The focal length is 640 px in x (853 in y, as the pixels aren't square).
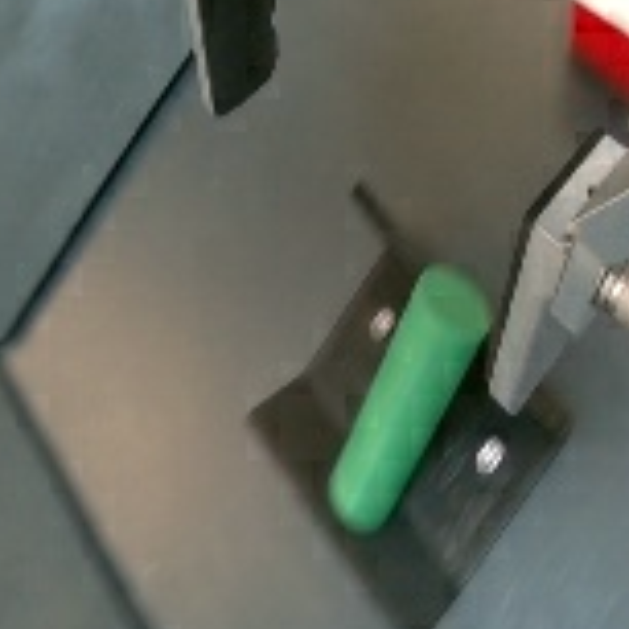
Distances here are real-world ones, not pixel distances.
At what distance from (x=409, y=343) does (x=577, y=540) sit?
0.396 feet

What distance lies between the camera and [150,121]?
1.399 ft

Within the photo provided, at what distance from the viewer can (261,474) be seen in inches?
14.33

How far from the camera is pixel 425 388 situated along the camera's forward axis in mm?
264

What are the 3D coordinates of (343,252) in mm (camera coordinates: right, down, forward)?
(17, -26, 366)

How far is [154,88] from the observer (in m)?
0.42

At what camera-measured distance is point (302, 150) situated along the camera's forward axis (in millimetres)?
385

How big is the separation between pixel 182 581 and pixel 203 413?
7.4cm

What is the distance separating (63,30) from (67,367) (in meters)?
0.16

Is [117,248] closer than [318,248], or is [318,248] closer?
[318,248]

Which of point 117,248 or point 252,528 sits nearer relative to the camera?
point 252,528

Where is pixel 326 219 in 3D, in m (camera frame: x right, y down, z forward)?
(0.007, -0.041, 0.372)

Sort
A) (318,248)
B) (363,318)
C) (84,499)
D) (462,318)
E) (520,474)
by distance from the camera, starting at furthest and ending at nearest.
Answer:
(84,499) > (318,248) > (363,318) > (520,474) > (462,318)

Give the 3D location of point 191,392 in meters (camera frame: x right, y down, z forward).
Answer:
(-0.074, 0.035, 0.387)

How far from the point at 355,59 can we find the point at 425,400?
18.2 cm

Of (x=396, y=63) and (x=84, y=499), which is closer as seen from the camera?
(x=396, y=63)

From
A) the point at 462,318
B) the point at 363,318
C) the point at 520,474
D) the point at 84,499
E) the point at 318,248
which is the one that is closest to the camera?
the point at 462,318

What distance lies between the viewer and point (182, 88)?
1.382 feet

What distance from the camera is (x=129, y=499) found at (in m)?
0.39

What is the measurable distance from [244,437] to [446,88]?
18.8 centimetres

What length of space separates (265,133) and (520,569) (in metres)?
0.24

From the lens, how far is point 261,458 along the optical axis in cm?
36.5

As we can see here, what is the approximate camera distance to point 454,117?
1.164ft
